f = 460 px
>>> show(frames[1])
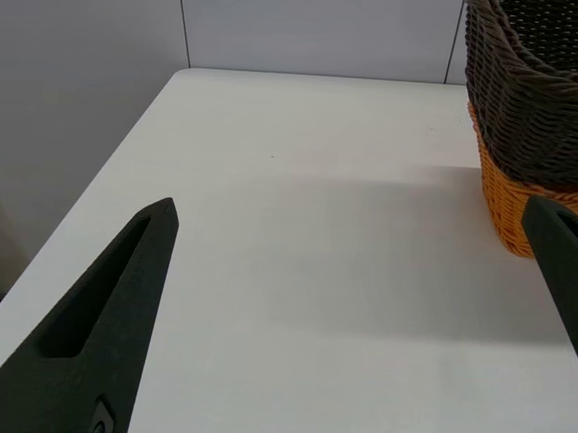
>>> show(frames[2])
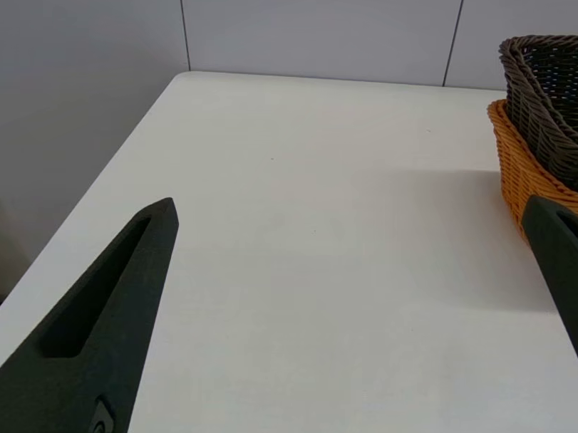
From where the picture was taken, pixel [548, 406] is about 29 cm away.
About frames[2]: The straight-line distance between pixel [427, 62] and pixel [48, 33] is 57 cm.
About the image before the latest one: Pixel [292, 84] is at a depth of 69 cm.
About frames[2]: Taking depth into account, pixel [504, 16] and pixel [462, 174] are 29 cm apart.
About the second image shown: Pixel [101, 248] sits 40 cm from the camera.
